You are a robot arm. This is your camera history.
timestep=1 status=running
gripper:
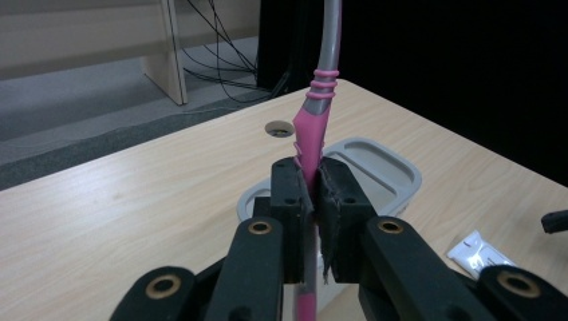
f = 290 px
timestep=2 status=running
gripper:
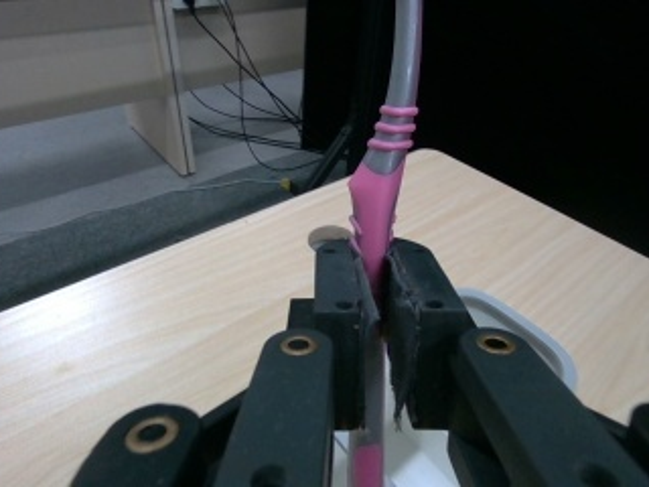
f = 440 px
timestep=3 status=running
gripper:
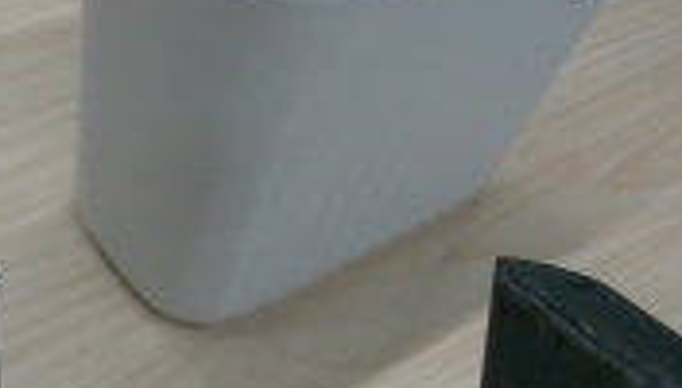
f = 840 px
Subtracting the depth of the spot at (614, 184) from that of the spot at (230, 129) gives -16.0cm.
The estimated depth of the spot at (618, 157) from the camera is 35.7cm.
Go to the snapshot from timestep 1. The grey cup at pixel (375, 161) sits 26.8cm from the camera.
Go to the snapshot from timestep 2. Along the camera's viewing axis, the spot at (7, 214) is 146.3cm out.
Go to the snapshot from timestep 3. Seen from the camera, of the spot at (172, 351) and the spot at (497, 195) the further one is the spot at (497, 195).
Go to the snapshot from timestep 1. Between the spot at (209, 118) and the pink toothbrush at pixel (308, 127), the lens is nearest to the pink toothbrush at pixel (308, 127).
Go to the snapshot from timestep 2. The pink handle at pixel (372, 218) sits 9.4cm from the camera.
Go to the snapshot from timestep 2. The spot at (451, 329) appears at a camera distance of 7.4cm.
